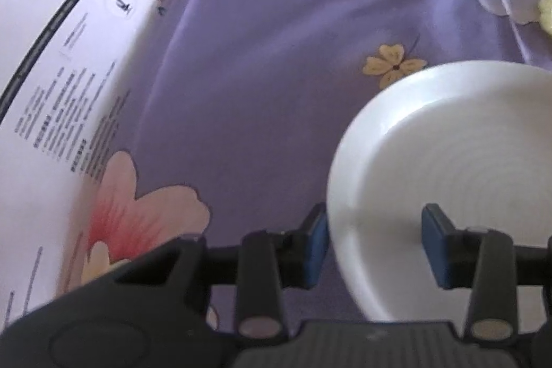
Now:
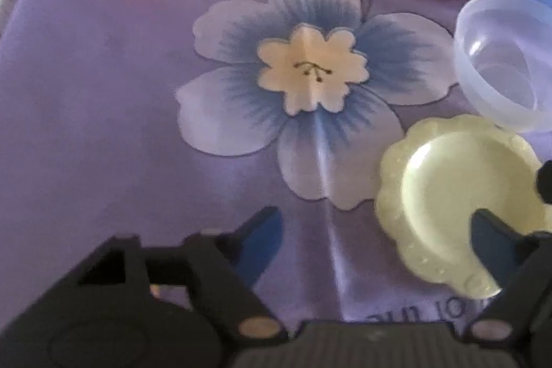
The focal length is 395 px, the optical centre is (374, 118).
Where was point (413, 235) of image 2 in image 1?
out of view
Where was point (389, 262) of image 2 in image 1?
[549, 51]
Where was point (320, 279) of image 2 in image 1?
[511, 52]
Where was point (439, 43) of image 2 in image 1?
out of view
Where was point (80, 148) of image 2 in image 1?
out of view
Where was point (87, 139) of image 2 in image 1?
out of view
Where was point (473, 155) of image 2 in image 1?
out of view
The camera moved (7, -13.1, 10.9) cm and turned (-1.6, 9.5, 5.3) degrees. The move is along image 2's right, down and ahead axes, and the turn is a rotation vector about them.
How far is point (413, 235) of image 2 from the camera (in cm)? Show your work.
Same point in image 1: out of view, so can't triangulate
Depth by eye ≈ 17.1 cm
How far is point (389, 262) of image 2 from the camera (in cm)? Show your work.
Same point in image 1: (549, 51)
Lens distortion: too large to triangulate
Depth by eye ≈ 17.1 cm
